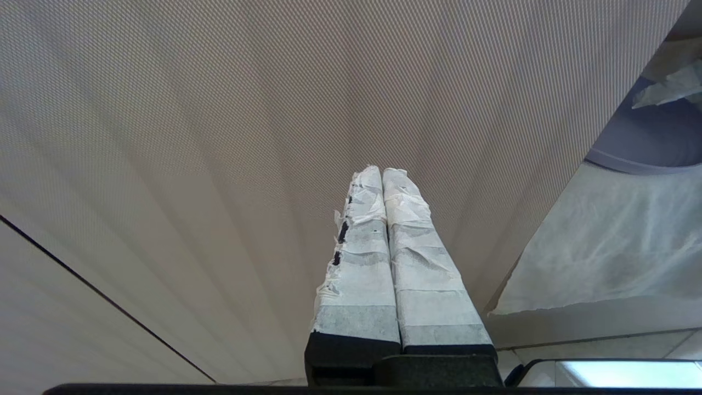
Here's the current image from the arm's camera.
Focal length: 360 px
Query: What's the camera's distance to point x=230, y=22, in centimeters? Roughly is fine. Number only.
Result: 16
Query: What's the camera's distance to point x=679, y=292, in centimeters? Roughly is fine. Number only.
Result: 46
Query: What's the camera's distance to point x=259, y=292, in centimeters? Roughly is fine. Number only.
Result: 37
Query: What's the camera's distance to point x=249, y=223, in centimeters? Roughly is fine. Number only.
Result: 28
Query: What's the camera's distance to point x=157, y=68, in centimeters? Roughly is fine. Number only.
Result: 18
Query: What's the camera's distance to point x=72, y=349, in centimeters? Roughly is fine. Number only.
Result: 46
